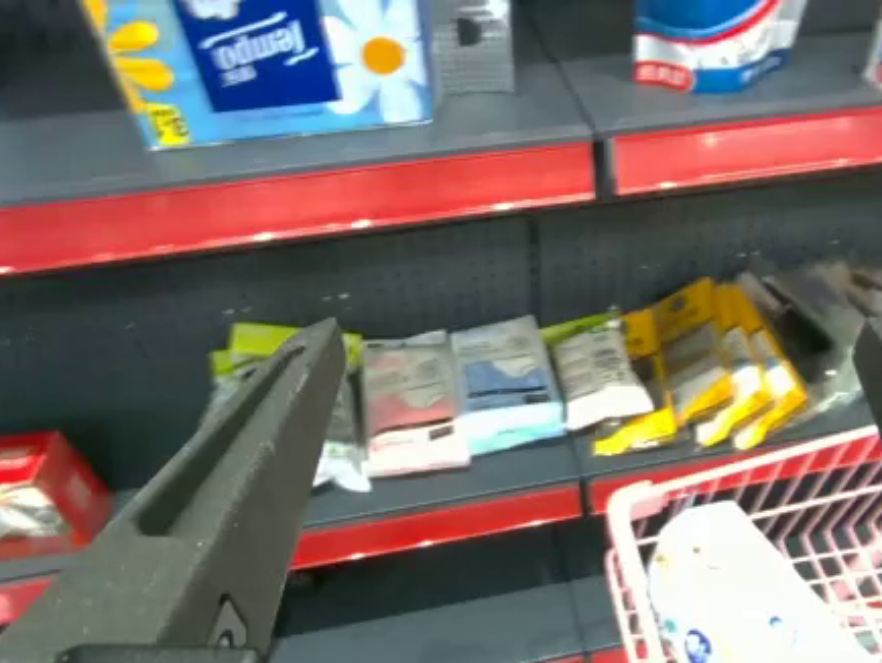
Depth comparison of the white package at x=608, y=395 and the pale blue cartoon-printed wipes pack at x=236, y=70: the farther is the white package.
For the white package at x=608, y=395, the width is 3.5 inches.
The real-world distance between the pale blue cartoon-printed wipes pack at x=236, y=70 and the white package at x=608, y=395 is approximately 19.2 inches.
